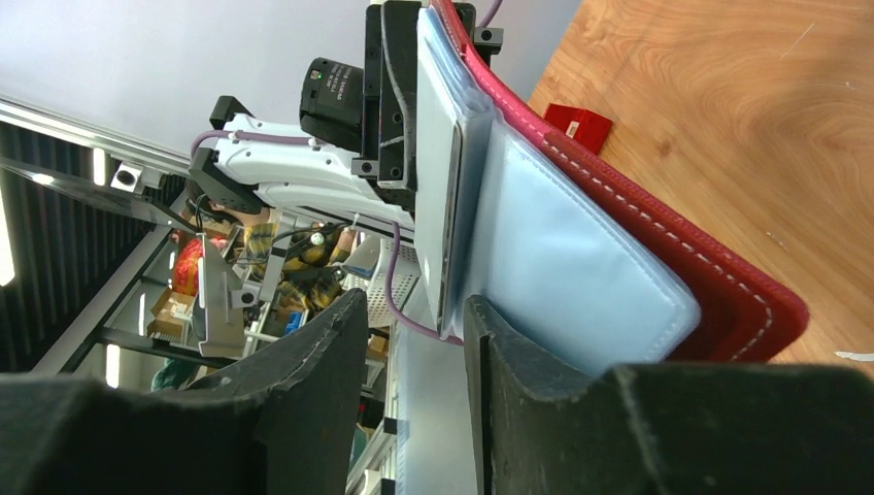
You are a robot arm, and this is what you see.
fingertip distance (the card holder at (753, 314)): 10 cm.
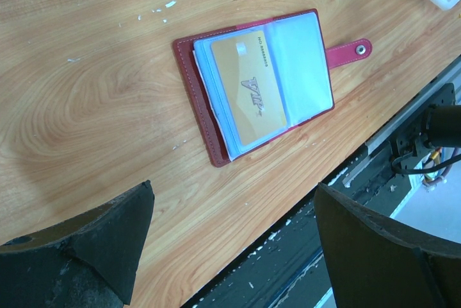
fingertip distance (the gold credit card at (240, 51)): 13 cm.
